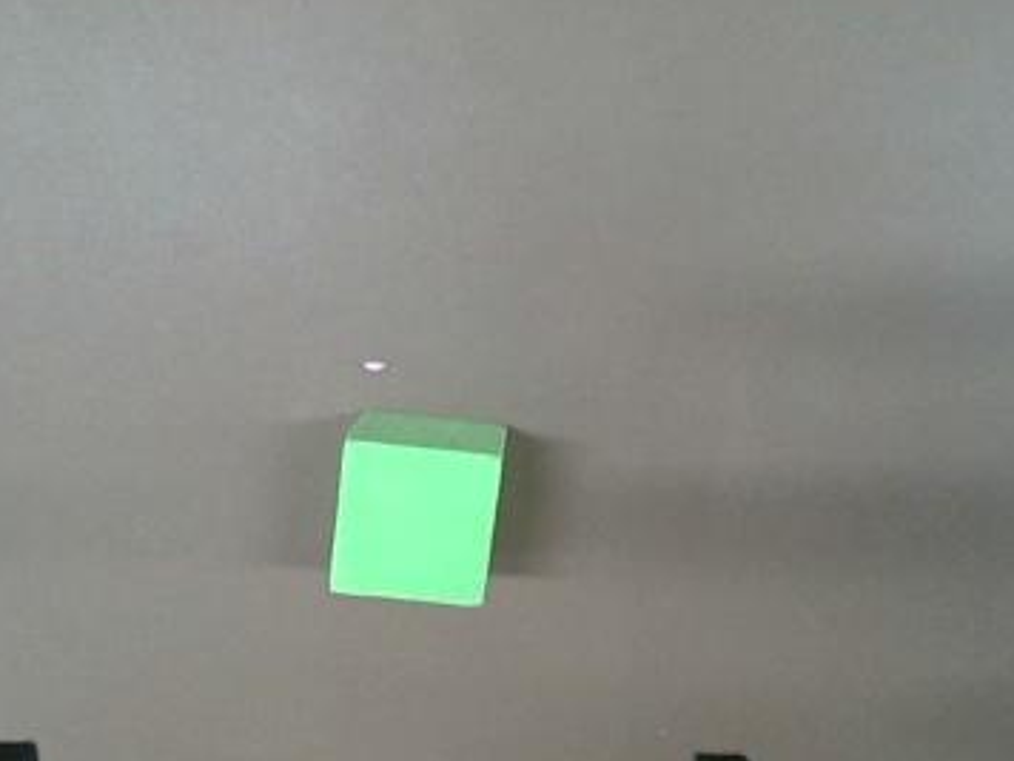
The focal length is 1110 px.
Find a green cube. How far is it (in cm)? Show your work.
Position in the image: (417, 477)
Edge pixels: (407, 601), (427, 416)
Size in pixels = sqrt((427 - 407)**2 + (601 - 416)**2) = 186 px
True size ~ 7.4 cm
Depth = focal length * true size / size in pixels = 1110 * 7.4 / 186 = 44.2 cm
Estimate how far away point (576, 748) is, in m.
0.486
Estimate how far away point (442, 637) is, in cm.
48.4
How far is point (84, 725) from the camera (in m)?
0.507
